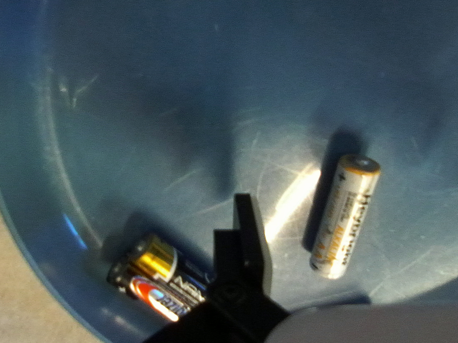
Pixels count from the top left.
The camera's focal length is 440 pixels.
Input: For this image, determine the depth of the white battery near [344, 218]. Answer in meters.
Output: 0.161 meters.
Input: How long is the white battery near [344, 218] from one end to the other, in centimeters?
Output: 5.0 centimeters.
